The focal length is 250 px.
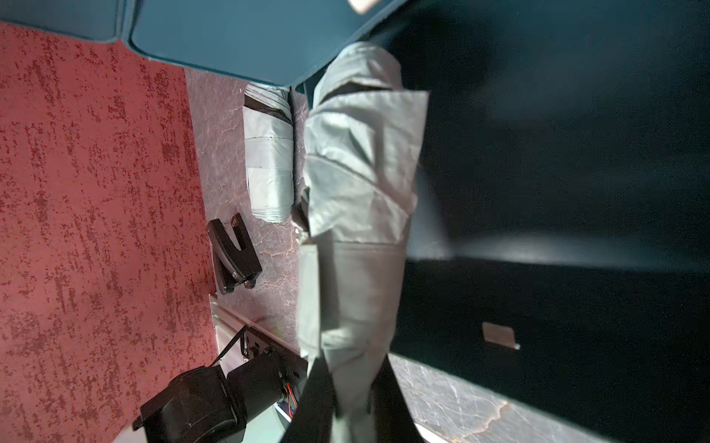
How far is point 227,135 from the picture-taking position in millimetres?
402

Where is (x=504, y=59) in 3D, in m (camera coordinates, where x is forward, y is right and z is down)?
(0.136, 0.084, -0.080)

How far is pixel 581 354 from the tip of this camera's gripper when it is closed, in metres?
0.105

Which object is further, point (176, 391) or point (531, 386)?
point (176, 391)

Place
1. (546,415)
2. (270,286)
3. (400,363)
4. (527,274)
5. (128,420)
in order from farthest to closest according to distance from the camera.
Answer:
(128,420) > (270,286) > (400,363) > (527,274) > (546,415)

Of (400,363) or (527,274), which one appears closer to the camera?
(527,274)

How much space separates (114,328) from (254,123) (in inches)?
19.28

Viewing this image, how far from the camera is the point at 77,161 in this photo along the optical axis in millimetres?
436

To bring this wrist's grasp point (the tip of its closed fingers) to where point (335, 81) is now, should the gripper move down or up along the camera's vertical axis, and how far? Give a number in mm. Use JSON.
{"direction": "up", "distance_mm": 96}

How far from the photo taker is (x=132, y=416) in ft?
1.592

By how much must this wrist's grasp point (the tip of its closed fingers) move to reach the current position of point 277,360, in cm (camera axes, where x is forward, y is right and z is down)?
(25.1, -10.2, 13.6)

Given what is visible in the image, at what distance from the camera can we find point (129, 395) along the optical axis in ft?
1.580

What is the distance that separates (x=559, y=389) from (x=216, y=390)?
321mm

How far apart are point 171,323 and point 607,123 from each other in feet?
2.292

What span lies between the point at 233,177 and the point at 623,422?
0.447 m

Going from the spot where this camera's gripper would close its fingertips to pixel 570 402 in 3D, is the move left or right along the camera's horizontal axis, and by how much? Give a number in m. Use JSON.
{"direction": "right", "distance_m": 0.077}

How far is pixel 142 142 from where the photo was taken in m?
0.501

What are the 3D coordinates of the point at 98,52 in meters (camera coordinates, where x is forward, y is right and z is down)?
(0.457, -0.464, -0.284)

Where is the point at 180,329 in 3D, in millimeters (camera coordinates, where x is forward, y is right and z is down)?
(543, -371, 229)

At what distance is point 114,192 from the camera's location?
469mm

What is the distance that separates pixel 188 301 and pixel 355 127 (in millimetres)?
635

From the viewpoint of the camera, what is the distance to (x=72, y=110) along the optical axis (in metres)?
0.432

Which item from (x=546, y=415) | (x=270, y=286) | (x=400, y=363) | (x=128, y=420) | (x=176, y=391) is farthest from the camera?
(x=128, y=420)

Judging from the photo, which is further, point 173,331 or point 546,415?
point 173,331

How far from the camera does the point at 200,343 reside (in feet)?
1.876

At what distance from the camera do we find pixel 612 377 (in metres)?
0.097

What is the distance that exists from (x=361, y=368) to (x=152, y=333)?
2.043 ft
